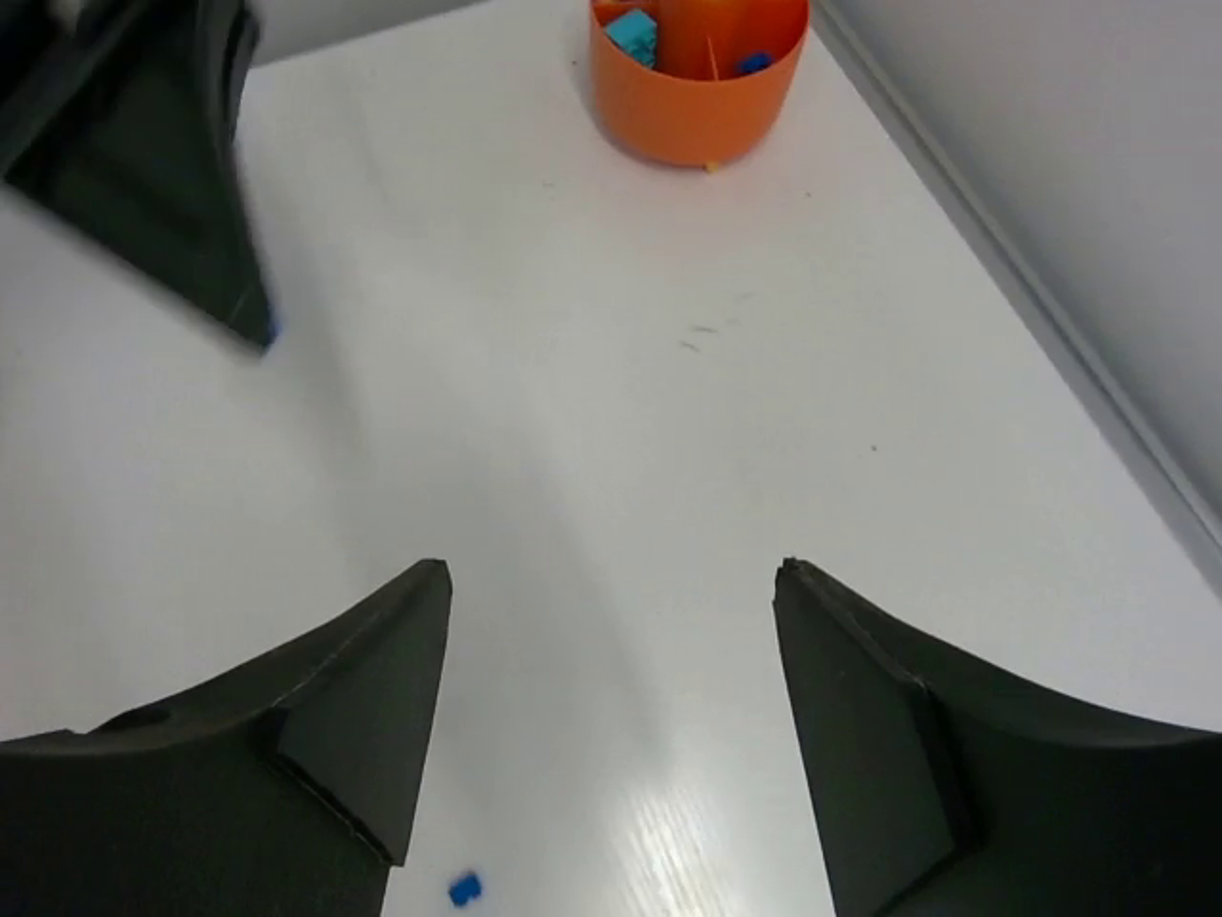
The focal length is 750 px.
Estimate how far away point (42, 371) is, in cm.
48.6
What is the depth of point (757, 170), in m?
0.570
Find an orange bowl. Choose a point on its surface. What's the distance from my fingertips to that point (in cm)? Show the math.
Where the fingertips would meet: at (611, 577), depth ≈ 14.9 cm
Orange bowl: at (680, 123), depth ≈ 51.0 cm
Ahead = object depth − fingertip depth = 51.0 − 14.9 = 36.1 cm
Right of the fingertips ≈ 4.1 cm
Down from the fingertips ≈ -25.7 cm
Total distance = √(ahead² + right² + down²) = √(36.1² + 4.1² + (-25.7)²) = 44.5 cm
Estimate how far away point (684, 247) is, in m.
0.542
